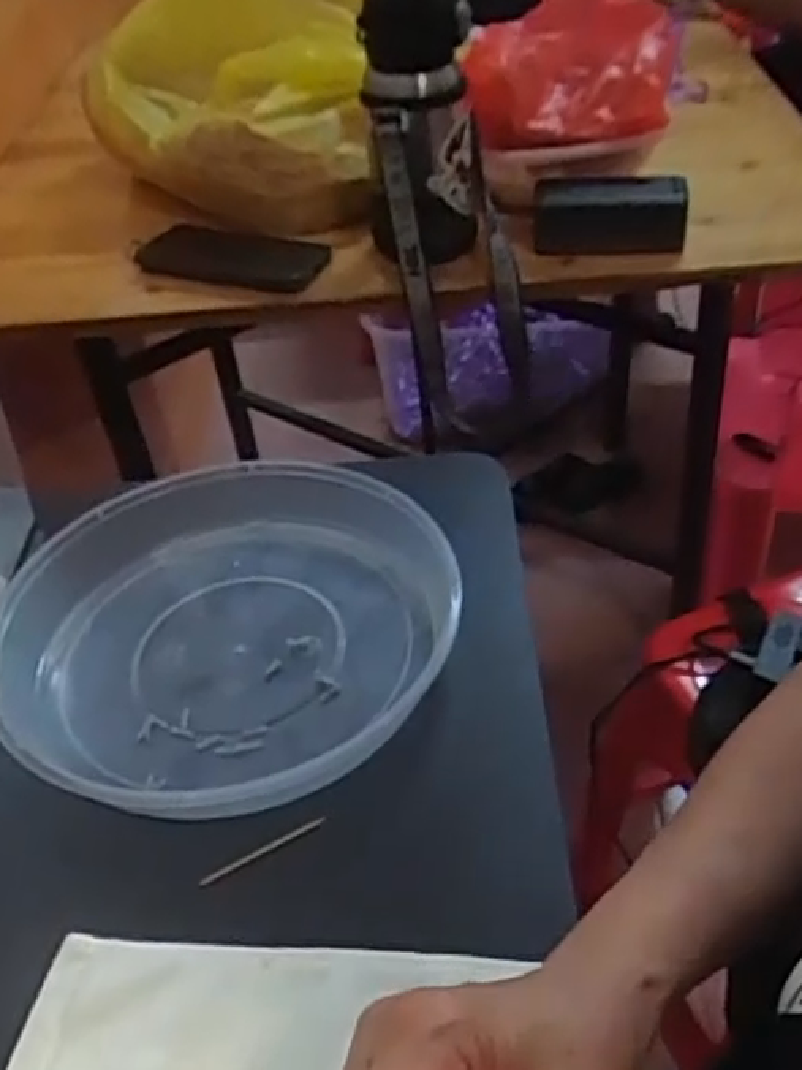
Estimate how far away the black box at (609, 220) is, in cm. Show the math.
Endpoints: (531, 215), (687, 215)
Physical span ≈ 13.6 cm
Span in the image = 687 - 531 = 156 px
Focal length ≈ 1030 px
Depth = focal length · physical span / span in the image = 1030 · 13.6 / 156 = 89.8 cm
